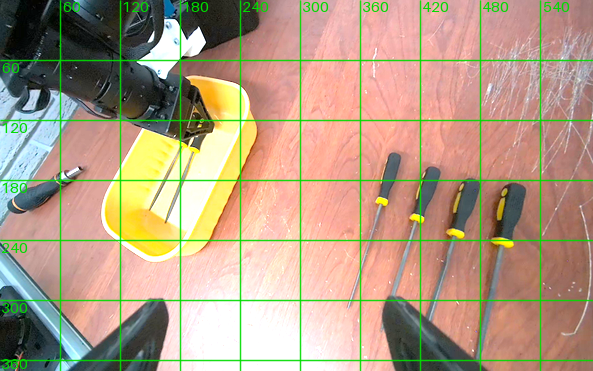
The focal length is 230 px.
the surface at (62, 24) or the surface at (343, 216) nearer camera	the surface at (62, 24)
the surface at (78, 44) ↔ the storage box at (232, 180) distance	0.199 metres
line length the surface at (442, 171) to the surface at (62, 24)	0.391 metres
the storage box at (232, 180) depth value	0.318 metres
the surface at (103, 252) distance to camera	0.351 metres
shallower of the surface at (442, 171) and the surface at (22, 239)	the surface at (442, 171)
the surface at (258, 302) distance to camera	0.278 metres
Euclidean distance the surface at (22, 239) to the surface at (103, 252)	0.223 metres
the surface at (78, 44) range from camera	0.172 metres
